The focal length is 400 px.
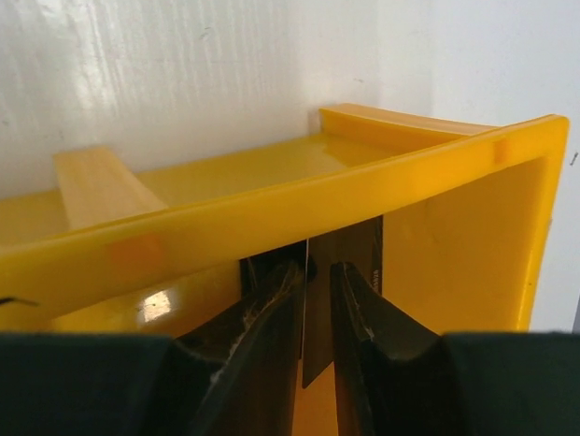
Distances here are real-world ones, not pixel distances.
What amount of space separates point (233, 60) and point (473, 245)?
0.349ft

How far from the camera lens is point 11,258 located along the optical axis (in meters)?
0.054

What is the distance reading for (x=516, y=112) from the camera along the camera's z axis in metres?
0.231

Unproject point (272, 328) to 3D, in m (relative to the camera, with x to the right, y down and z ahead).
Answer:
(-0.003, 0.022, 0.082)

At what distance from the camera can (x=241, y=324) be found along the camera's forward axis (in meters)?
0.083

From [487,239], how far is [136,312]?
12.3 cm

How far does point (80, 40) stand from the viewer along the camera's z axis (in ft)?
0.371

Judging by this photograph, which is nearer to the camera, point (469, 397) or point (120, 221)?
point (469, 397)

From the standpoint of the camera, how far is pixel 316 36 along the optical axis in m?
0.149

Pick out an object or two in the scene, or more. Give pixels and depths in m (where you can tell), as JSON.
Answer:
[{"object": "thin dark credit card", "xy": [354, 256]}, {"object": "tray floor", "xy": [482, 247], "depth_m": 0.139}]

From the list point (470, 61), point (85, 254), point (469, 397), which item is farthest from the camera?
point (470, 61)

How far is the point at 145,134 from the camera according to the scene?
0.129 metres

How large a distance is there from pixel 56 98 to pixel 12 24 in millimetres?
19

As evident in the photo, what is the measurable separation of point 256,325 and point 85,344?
4.9cm

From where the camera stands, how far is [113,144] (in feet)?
0.411

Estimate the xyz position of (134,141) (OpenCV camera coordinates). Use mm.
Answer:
(-48, -23, 128)

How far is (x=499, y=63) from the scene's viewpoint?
20.9 centimetres

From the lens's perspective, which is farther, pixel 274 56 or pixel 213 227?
pixel 274 56
